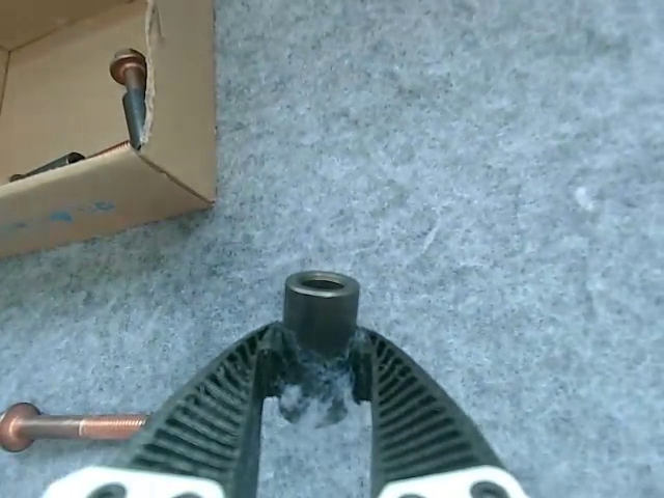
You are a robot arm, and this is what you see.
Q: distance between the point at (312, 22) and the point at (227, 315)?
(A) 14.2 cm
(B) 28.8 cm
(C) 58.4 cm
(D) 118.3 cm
(A)
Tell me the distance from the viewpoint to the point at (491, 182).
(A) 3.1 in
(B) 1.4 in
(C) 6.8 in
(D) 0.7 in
(C)
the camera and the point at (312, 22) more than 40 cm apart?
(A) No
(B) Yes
(A)
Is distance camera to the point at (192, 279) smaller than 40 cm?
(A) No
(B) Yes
(B)
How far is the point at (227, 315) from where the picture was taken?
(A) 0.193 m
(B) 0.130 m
(A)
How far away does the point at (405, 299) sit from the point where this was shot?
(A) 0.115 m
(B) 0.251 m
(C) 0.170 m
(C)
